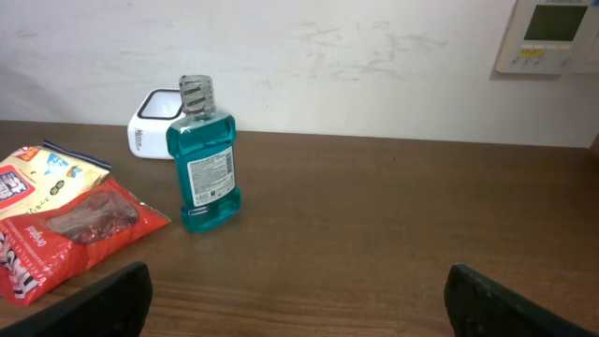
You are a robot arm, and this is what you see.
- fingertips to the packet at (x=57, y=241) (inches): 11.7
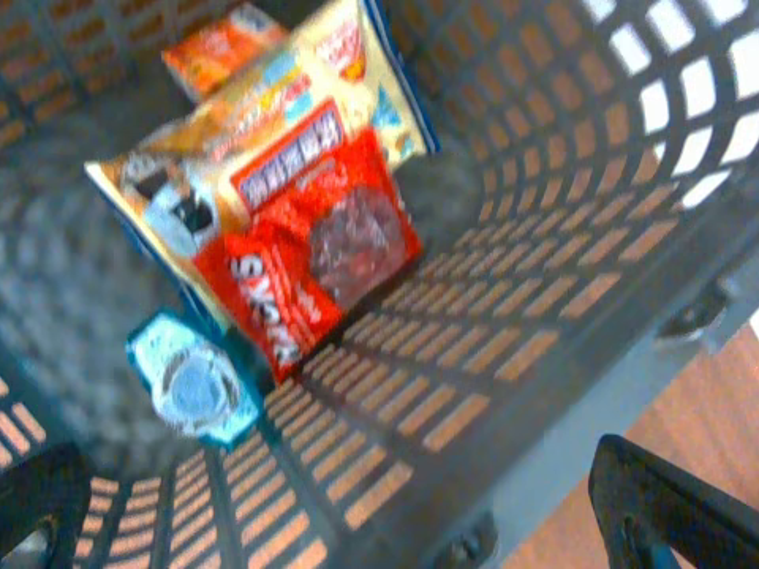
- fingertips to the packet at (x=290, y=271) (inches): 9.1
